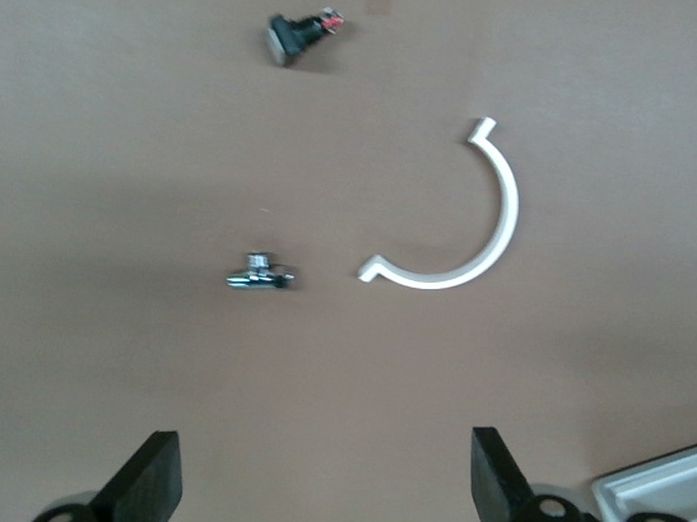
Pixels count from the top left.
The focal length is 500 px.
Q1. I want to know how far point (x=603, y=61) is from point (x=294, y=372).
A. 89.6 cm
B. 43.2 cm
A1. B

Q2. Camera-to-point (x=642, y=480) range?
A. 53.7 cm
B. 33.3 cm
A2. A

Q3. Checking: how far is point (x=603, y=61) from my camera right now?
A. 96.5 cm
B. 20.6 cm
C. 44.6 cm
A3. C

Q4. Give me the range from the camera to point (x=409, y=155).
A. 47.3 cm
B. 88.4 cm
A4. A

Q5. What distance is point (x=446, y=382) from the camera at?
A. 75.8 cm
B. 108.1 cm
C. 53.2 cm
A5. C

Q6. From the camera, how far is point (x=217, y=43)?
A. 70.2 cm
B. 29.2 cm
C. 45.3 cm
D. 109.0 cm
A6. C

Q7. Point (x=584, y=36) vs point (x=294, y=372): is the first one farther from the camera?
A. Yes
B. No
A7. B

